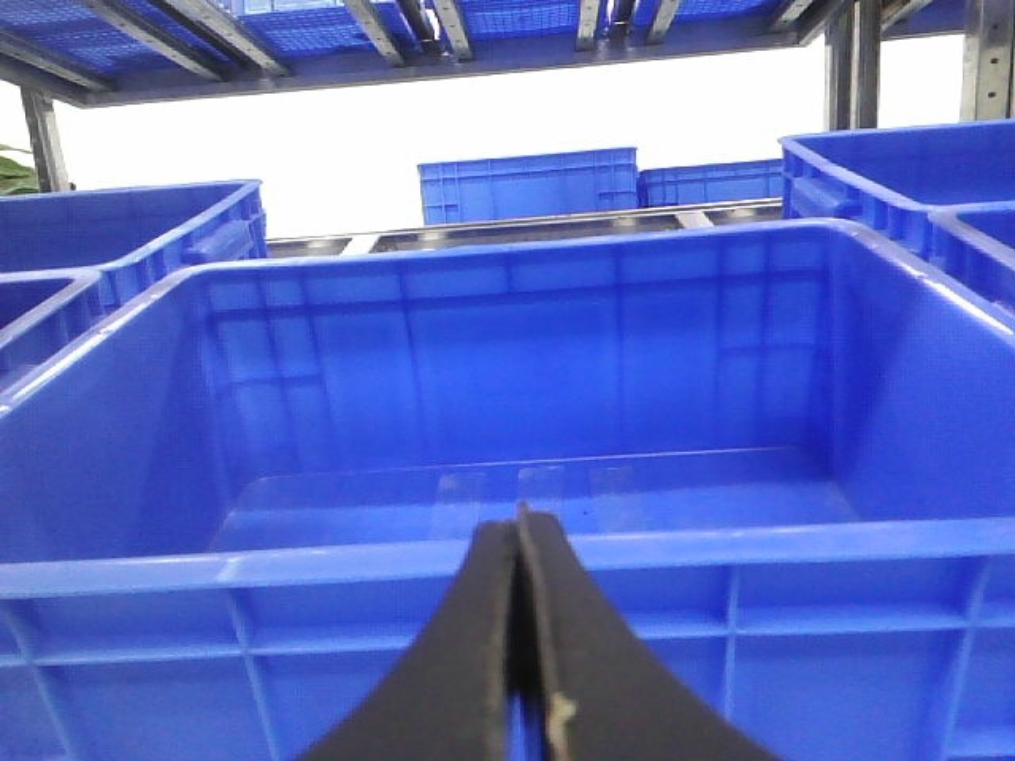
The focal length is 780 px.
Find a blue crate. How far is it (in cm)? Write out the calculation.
Location: (587, 181)
Endpoints: (422, 195), (636, 177)
Apparent size = √((636 − 422)² + (195 − 177)²) = 215 px
True size ≈ 42.7 cm
Depth = focal length × true size / apparent size = 780 × 42.7 / 215 = 154.9 cm
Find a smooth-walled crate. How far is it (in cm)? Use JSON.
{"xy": [758, 420], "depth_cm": 53.8}
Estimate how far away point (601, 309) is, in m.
0.51
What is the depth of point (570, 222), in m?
1.18
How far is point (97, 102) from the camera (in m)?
2.17
